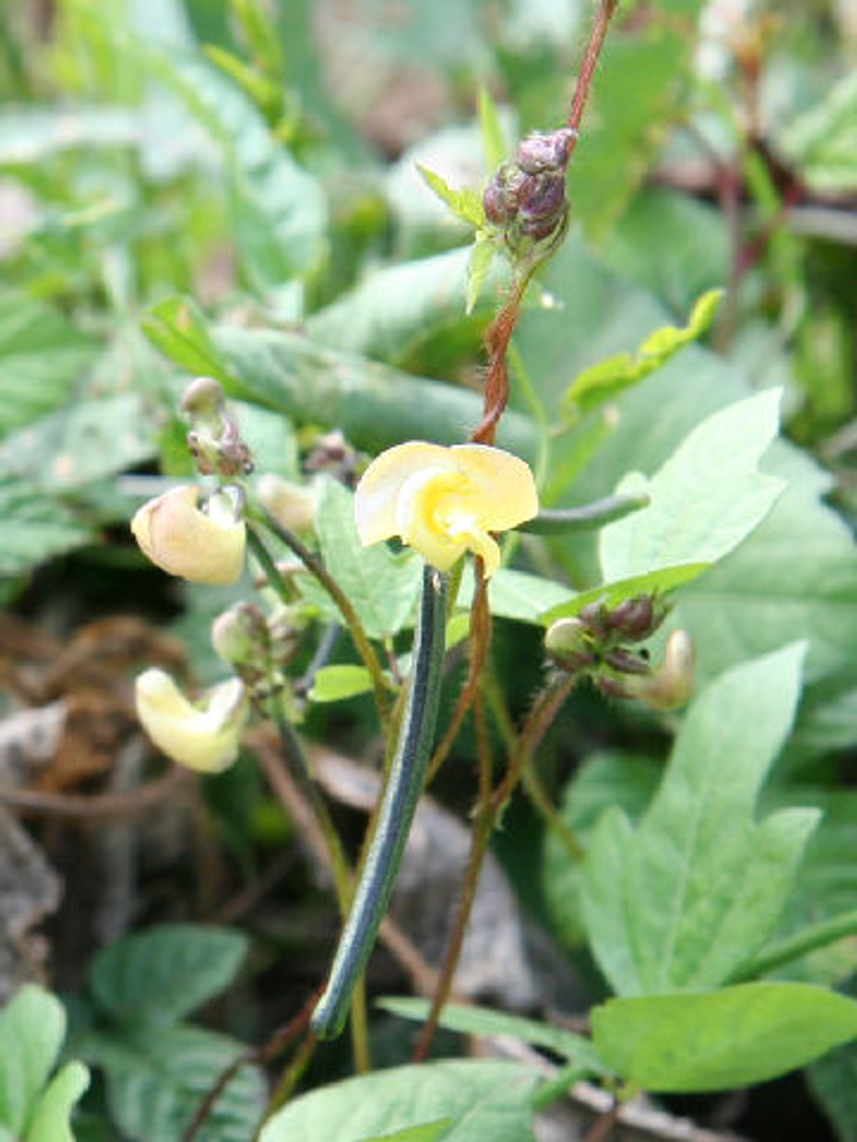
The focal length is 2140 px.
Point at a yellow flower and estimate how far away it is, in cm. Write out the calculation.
Location: (443, 500)
Endpoints: (355, 500), (536, 498)
Apparent size = √((536 − 355)² + (500 − 498)²) = 181 px
Physical size ≈ 1.7 cm
Distance = focal length × physical size / apparent size = 2140 × 1.7 / 181 = 20.1 cm
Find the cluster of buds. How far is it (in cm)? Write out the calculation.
Location: (617, 657)
Endpoints: (553, 624), (691, 679)
Apparent size = √((691 − 553)² + (679 − 624)²) = 149 px
Physical size ≈ 1.5 cm
Distance = focal length × physical size / apparent size = 2140 × 1.5 / 149 = 21.5 cm
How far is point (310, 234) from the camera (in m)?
0.322
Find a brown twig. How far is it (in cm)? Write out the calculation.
Location: (486, 829)
Endpoints: (415, 1057), (567, 676)
Apparent size = √((567 − 415)² + (1057 − 676)²) = 410 px
Physical size ≈ 4.3 cm
Distance = focal length × physical size / apparent size = 2140 × 4.3 / 410 = 22.4 cm
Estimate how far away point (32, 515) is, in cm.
30.6
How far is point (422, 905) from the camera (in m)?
0.295
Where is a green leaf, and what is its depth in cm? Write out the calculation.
Location: (701, 845)
Endpoints: (639, 993), (786, 648)
Apparent size = √((786 − 639)² + (993 − 648)²) = 375 px
Physical size ≈ 4.3 cm
Distance = focal length × physical size / apparent size = 2140 × 4.3 / 375 = 24.5 cm
